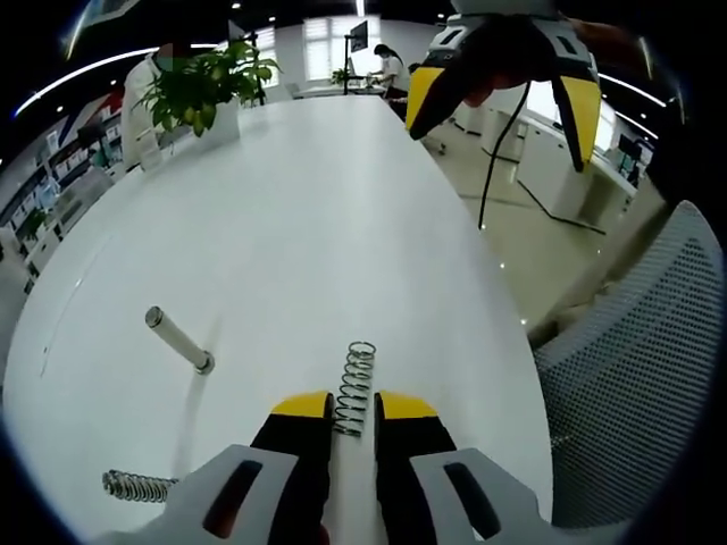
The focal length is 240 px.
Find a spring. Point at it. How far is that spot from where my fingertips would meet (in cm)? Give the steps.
Where the fingertips would meet: at (364, 396), depth: about 11.6 cm
Spring: at (352, 402), depth: about 12.0 cm
Ahead = object depth - fingertip depth = 12.0 - 11.6 = 0.4 cm
Right of the fingertips: about -0.6 cm
Down from the fingertips: about 0.6 cm
Straight-line distance = sqrt(ahead^2 + right^2 + down^2) = sqrt(0.4^2 + (-0.6)^2 + 0.6^2) = 0.9 cm
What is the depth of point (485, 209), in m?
1.757
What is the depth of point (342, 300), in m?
0.166
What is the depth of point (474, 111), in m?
3.046
